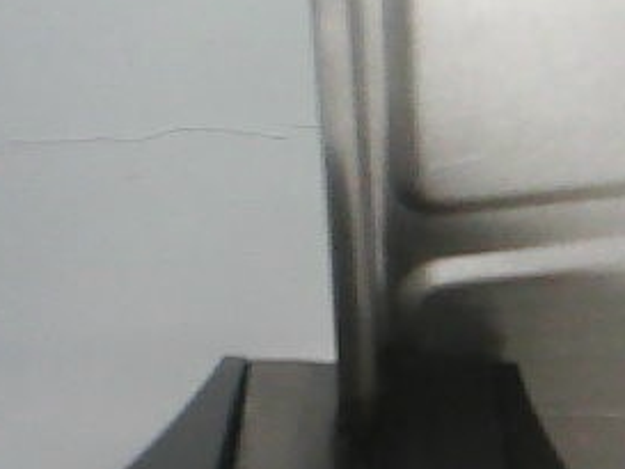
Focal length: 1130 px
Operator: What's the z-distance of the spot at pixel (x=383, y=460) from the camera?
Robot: 10.1 cm.
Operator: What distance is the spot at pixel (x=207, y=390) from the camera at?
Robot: 11.3 cm.
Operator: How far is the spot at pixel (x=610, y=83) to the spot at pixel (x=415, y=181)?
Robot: 2.2 cm.
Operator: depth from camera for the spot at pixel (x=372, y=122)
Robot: 11.0 cm.
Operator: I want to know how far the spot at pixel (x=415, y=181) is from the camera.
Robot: 11.4 cm.
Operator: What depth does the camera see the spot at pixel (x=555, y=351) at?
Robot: 12.2 cm.
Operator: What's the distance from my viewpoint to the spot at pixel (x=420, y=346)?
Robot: 11.6 cm.
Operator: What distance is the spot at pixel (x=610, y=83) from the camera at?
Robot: 11.3 cm.
